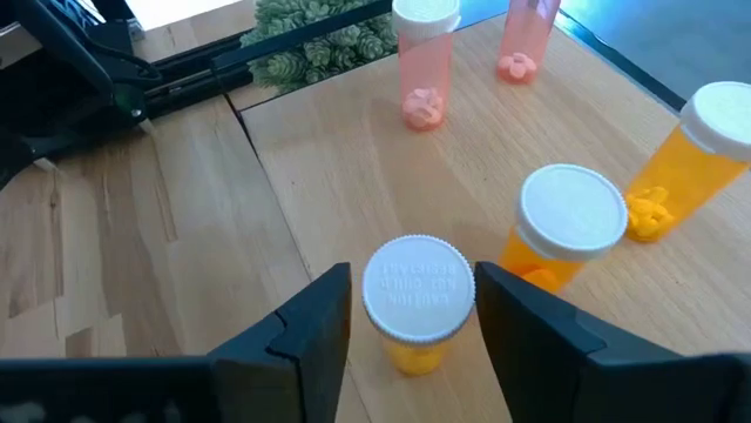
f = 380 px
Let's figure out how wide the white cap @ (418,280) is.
Roughly 2.5 centimeters.

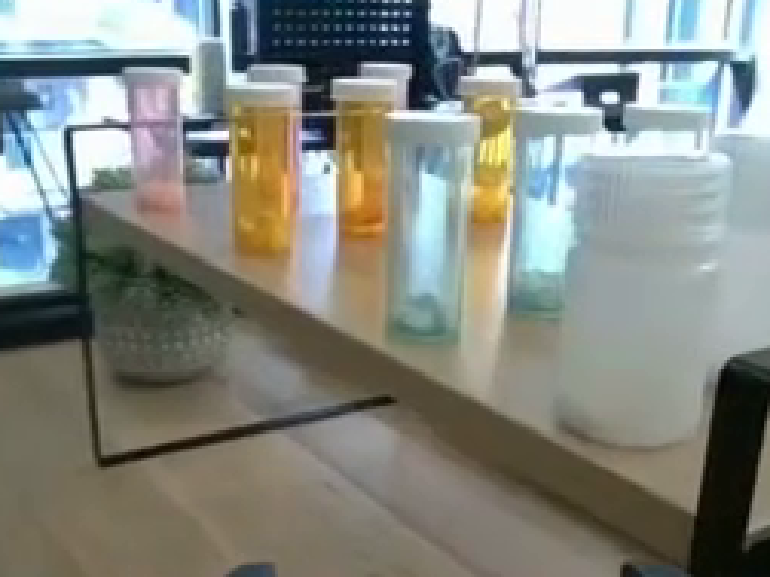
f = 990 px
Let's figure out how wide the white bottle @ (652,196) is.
Roughly 3.1 centimeters.

